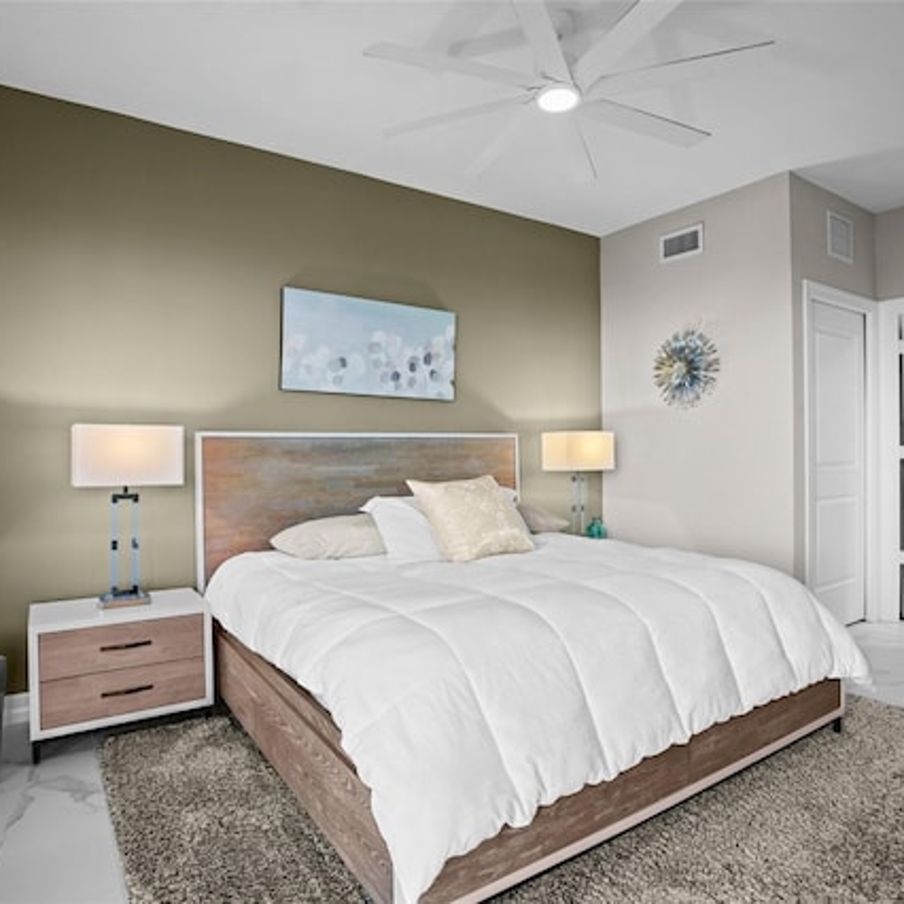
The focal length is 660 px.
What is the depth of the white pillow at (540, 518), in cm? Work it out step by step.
Opposite edges: (517, 509), (569, 526)
Physical size: about 32.2 cm
Size in pixels = sqrt((569 - 517)^2 + (526 - 509)^2) = 55 px
Distance from the camera = focal length * physical size / size in pixels = 660 * 32.2 / 55 = 386.4 cm
